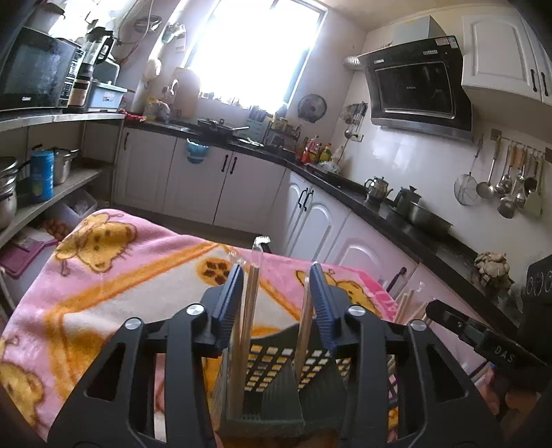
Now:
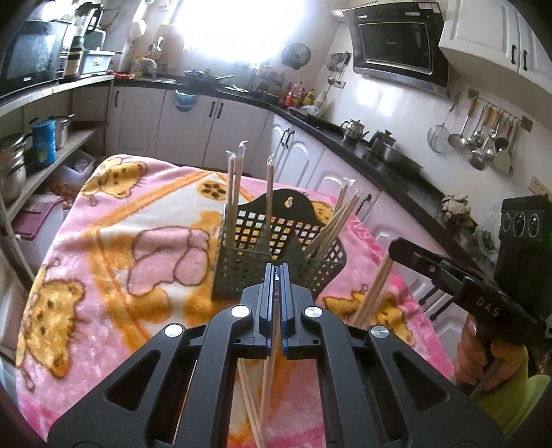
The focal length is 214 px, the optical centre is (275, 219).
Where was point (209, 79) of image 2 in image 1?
[222, 130]
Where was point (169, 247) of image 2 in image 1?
hidden
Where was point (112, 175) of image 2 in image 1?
[93, 237]
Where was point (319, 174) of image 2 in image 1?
[343, 241]
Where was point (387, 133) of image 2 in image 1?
[412, 189]
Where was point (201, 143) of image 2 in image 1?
[213, 200]
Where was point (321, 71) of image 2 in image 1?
[337, 124]
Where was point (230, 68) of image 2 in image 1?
[245, 119]
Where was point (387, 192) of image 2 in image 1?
[425, 263]
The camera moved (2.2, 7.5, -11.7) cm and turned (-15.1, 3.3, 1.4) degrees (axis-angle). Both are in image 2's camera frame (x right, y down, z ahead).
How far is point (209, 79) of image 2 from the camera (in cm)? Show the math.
Match in image 1: (222, 130)
Lens distortion: too large to triangulate
Depth by eye ≈ 125.3 cm
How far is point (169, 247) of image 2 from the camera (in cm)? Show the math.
Match in image 1: hidden, so can't triangulate
Depth by eye ≈ 32.7 cm
